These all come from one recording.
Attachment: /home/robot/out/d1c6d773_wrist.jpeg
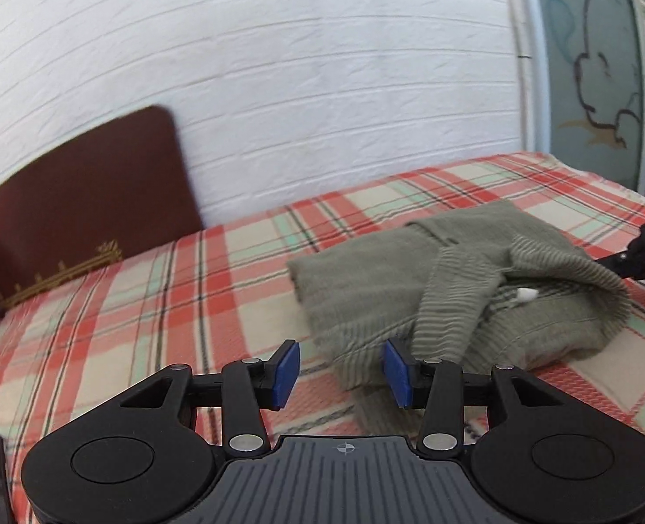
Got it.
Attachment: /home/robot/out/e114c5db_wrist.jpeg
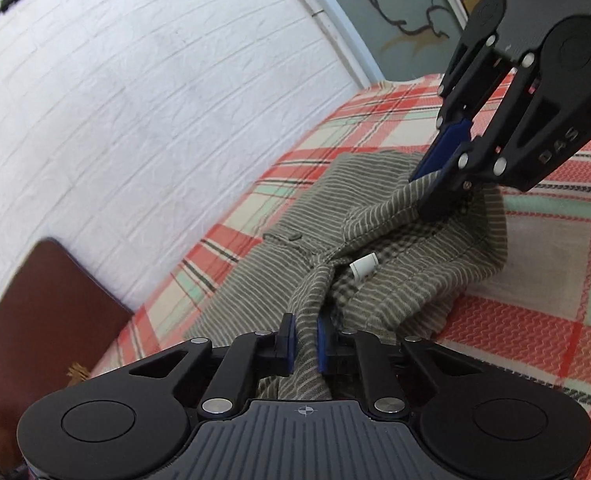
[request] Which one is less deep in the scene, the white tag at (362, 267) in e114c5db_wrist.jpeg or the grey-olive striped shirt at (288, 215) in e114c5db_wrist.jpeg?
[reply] The white tag.
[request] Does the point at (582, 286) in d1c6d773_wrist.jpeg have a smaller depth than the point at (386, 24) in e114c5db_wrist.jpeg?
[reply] Yep.
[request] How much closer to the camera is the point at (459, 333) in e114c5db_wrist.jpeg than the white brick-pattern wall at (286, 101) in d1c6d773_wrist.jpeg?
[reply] 39.0 cm.
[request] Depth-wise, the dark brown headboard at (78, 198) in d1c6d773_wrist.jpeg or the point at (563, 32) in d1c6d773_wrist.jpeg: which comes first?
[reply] The dark brown headboard at (78, 198) in d1c6d773_wrist.jpeg.
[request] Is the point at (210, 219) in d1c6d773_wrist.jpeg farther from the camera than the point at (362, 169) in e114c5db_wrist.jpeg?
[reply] Yep.
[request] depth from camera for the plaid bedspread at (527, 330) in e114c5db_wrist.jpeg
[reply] 12.0 cm.
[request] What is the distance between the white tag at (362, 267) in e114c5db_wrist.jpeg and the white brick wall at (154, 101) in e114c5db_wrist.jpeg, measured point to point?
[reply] 54.0 cm.
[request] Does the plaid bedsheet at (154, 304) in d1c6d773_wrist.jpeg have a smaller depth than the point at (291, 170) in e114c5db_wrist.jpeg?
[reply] Yep.
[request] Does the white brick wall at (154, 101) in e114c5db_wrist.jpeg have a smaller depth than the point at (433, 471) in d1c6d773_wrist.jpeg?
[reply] Nope.
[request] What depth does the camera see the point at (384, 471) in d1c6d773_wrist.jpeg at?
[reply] 4.8 cm.
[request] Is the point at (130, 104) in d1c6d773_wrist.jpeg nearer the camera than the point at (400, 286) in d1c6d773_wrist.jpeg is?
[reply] Nope.
